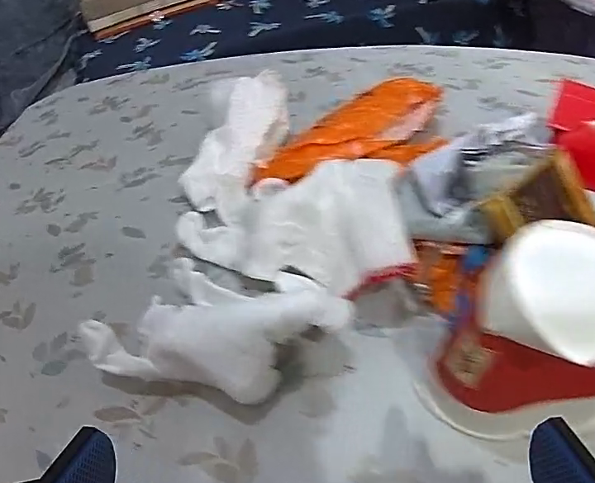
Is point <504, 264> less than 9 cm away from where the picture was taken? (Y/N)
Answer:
N.
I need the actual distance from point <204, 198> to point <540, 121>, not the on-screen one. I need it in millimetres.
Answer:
It comes to 205 mm.
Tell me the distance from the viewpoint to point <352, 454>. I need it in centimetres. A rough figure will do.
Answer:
I'd say 19 cm.
